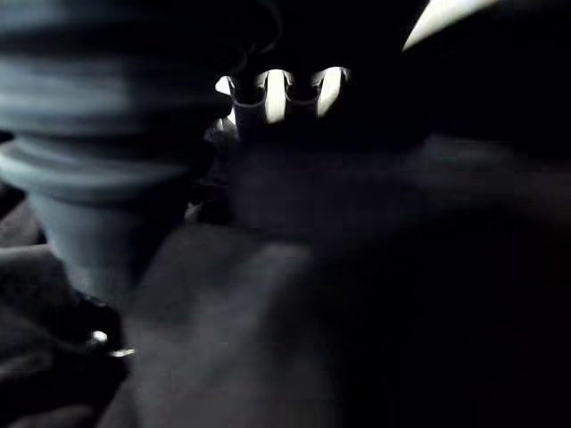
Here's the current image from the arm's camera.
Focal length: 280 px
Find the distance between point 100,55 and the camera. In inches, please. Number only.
1.9
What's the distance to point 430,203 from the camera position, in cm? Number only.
6.6
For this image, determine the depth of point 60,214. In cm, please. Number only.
6.4
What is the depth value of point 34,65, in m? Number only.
0.042
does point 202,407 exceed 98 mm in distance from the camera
no
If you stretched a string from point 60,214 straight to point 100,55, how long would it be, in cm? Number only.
3.6
